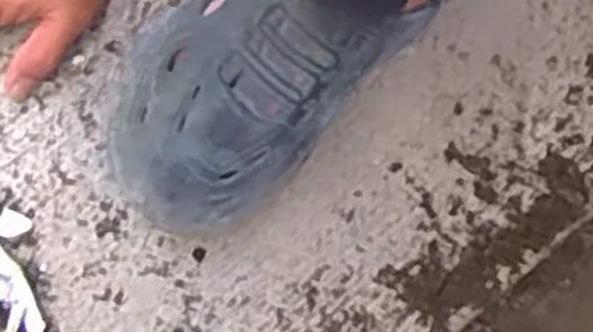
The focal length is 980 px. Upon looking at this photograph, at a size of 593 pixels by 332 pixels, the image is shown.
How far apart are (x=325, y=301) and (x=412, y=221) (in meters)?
0.073

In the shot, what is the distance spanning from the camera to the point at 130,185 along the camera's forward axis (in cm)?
55.7

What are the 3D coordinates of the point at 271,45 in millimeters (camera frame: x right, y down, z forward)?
(-14, -69, 558)

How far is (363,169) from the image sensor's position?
0.612 m

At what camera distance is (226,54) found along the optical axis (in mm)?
565

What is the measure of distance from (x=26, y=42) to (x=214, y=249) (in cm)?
17.4

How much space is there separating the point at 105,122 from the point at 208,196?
0.107 metres

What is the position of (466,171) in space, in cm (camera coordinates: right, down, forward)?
(10.7, 0.3, 61.0)

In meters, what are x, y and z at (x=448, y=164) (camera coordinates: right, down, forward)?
(0.095, -0.001, 0.611)

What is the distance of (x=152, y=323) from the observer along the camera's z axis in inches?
23.43

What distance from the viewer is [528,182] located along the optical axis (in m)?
0.605

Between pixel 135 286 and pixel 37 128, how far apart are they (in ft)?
0.394

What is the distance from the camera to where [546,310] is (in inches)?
23.64

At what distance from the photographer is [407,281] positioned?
0.596 meters

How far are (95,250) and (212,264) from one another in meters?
0.072

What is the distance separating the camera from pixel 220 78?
0.563 metres

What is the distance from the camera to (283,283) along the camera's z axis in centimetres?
59.8

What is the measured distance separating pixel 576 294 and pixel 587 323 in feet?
0.060
